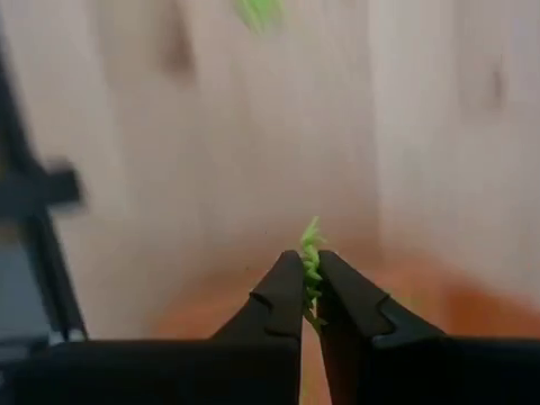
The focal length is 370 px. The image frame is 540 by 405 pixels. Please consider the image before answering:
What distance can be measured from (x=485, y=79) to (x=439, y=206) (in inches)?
3.17

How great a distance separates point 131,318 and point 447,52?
260 mm

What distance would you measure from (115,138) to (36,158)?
0.049 metres

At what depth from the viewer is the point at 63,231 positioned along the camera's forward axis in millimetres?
230

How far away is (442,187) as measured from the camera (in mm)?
234

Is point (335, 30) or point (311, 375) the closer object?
point (335, 30)

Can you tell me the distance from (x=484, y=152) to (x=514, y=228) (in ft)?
0.191

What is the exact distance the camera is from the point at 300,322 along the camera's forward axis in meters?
0.066

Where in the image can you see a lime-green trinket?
[311,241]

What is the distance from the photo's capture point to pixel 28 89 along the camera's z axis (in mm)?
208

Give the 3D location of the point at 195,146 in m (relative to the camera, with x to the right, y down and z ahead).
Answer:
(-0.045, -0.033, 0.220)

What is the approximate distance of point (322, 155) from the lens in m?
0.225

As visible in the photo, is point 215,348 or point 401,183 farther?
point 401,183

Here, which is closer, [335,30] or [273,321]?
[273,321]

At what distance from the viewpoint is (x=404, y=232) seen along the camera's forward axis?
0.240m

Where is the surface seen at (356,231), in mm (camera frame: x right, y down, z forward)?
(56, 19, 238)

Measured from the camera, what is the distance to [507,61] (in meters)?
0.217

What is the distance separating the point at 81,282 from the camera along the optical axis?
0.783 feet
